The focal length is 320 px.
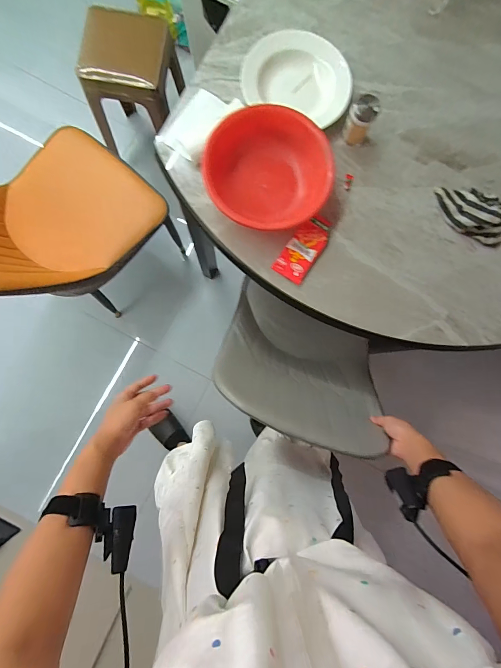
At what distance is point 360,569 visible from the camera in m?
0.283

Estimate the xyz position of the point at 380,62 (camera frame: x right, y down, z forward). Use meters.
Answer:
(0.272, -0.572, 0.681)

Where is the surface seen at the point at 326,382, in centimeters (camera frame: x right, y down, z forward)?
(18.0, 11.6, 77.2)

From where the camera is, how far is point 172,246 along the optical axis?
1.286 metres

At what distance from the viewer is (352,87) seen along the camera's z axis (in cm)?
61.5

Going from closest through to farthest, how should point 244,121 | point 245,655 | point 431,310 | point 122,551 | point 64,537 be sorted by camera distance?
point 245,655 < point 64,537 < point 122,551 < point 244,121 < point 431,310

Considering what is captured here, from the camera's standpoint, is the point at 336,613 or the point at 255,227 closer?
the point at 336,613

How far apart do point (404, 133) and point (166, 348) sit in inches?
42.72

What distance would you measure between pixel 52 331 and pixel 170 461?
46.41 inches

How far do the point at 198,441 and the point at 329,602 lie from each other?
59.1cm

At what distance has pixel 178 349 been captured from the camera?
137.3 cm

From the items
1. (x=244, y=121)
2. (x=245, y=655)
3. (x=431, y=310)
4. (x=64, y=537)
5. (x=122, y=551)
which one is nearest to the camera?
(x=245, y=655)

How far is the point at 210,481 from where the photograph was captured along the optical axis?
67.9cm

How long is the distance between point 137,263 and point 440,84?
106.8 cm

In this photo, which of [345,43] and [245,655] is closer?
[245,655]

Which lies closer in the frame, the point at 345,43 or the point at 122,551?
the point at 122,551

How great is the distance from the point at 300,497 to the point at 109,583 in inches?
36.03

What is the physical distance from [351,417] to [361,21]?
0.815m

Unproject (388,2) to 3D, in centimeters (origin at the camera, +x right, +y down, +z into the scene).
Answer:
(29.3, -70.4, 68.7)

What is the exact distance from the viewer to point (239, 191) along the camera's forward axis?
24.42 inches

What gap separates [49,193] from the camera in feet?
3.045

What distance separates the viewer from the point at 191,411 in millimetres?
1378

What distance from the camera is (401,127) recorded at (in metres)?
0.649
